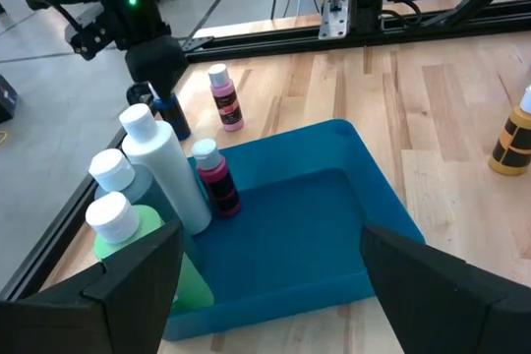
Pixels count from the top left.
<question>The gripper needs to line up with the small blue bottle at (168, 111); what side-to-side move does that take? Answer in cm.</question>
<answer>12.4 centimeters to the left</answer>
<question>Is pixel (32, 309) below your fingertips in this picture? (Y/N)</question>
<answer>Y</answer>
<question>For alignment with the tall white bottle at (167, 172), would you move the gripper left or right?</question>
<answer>left</answer>
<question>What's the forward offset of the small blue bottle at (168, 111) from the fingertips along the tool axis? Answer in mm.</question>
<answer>385 millimeters</answer>
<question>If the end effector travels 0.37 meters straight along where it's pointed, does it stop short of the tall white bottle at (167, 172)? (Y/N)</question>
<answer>N</answer>
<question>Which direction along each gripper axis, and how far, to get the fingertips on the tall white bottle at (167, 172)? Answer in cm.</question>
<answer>8.3 centimeters to the left, 4.1 centimeters down, 18.9 centimeters forward</answer>
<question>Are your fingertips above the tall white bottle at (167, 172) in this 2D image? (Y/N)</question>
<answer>N</answer>
